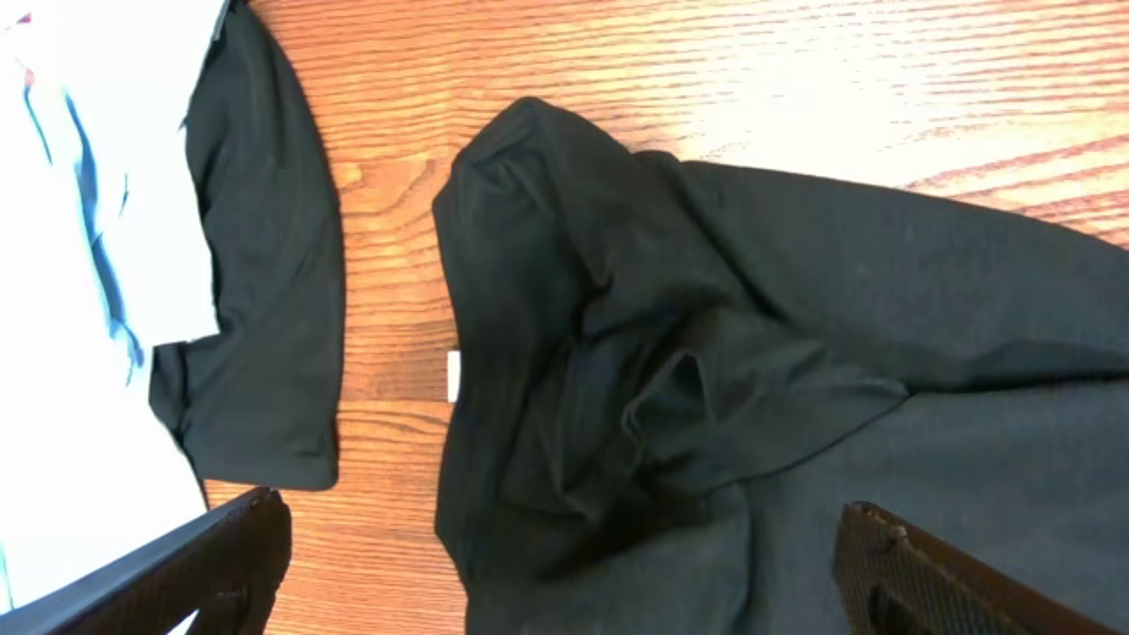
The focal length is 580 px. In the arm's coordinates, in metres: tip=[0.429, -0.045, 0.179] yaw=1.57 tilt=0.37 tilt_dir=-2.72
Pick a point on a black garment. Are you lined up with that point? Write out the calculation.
Black garment: pixel (770, 346)
Where the gripper would land: (622, 350)
Gap right in the image ~ 0.063 m
Gap up in the image ~ 0.005 m
Image right, in the arm's axes = (cos(yaw), sin(yaw)) = (cos(1.57), sin(1.57)) = (0.001, 1.000)
Image up, in the arm's axes = (-sin(yaw), cos(yaw)) = (-1.000, 0.001)
Move = gap right * image right + gap up * image up = 0.063 * (0.001, 1.000) + 0.005 * (-1.000, 0.001) = (-0.005, 0.063) m
New position = tip + move = (0.429, -0.045) + (-0.005, 0.063) = (0.424, 0.018) m
Length of the move = sqrt((-0.005)**2 + 0.063**2) = 0.063 m
Lined up (within 0.02 m)? 0.063 >= 0.02, so no
